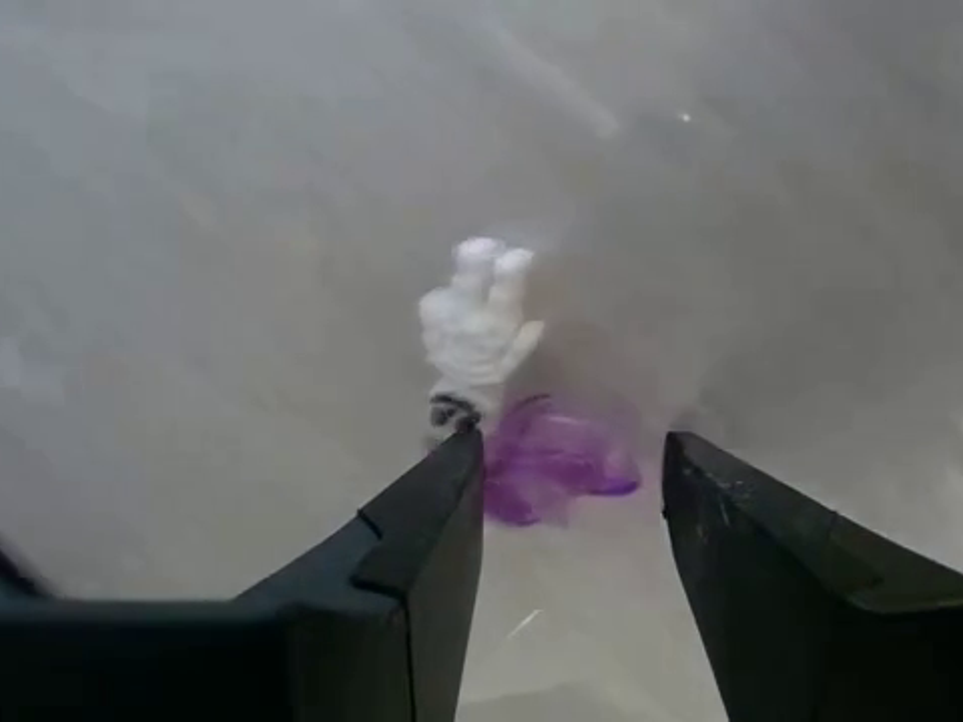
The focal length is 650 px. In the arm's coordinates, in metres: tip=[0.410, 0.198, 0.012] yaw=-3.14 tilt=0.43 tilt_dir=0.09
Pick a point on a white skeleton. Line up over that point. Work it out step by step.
White skeleton: pixel (480, 337)
Where the gripper would land: (597, 459)
Offset right in the image ≈ -0.017 m
Offset up in the image ≈ 0.023 m
Image right, in the arm's axes = (cos(yaw), sin(yaw)) = (cos(-3.14), sin(-3.14)) = (-1.000, -0.002)
Image up, in the arm's axes = (-sin(yaw), cos(yaw)) = (0.002, -1.000)
Move = offset right × image right + offset up × image up = -0.017 × (-1.000, -0.002) + 0.023 × (0.002, -1.000) = (0.017, -0.023) m
New position = tip + move = (0.410, 0.198) + (0.017, -0.023) = (0.427, 0.175) m
Distance to move = √(0.017² + (-0.023)²) = 0.029 m
Lined up to begin with (within 0.02 m)? 0.029 ≥ 0.02, so no
